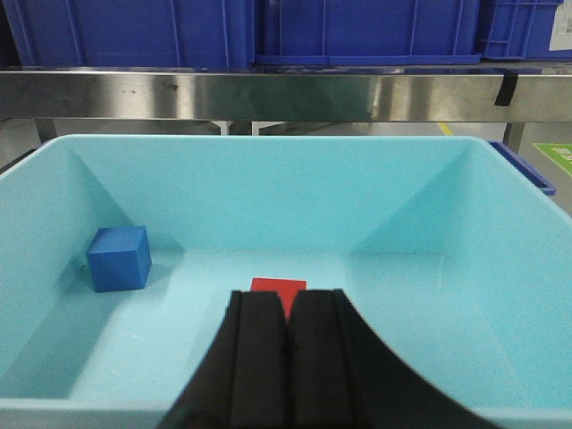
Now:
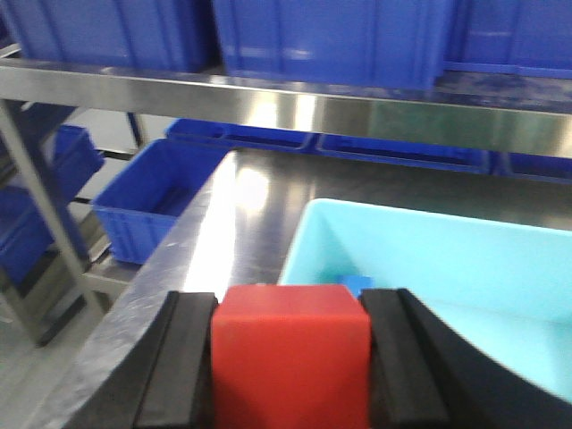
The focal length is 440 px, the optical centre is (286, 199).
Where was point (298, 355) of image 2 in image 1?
out of view
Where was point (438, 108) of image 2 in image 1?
[244, 78]
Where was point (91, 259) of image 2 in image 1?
out of view
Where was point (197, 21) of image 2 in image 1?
out of view
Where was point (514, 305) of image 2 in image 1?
[312, 241]
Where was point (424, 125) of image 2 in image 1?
[234, 99]
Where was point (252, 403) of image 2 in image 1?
out of view
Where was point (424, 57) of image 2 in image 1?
[230, 37]
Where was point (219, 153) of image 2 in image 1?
hidden
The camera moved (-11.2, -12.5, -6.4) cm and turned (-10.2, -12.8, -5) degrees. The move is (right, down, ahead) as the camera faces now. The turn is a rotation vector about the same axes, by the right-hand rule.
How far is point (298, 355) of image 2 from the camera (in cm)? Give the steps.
Same point in image 1: out of view, so can't triangulate
Depth by eye: about 9.2 cm
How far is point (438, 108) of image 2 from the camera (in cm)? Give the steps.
Same point in image 1: (244, 78)
Lens distortion: small
With the camera's turn undone = (244, 78) rotated by (10.2, 12.8, 5) degrees = (359, -12)
Shift in y = -12 - 108 = -120 px
Pixels from centre = -12 - 199 = -211 px
Depth = (focal length * move down - pixels from centre * move ahead) / shift = (440 * (-12.5) - (-211) * (-6.4)) / (-120) = (-5500 - 1350.4) / (-120) = -6850.4 / (-120) = 57.1 cm
